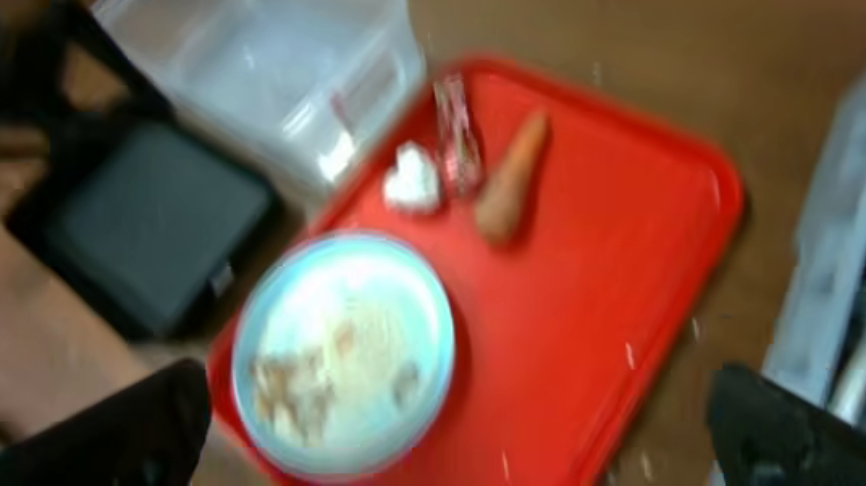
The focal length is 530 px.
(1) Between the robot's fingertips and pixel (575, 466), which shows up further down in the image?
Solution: Pixel (575, 466)
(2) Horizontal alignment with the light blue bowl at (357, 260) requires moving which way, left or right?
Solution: Left
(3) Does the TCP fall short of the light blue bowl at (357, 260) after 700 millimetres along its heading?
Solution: No
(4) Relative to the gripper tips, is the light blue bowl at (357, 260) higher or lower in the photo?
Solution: Higher
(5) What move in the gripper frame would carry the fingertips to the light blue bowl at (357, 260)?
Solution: Left: 90 millimetres, down: 172 millimetres, forward: 320 millimetres
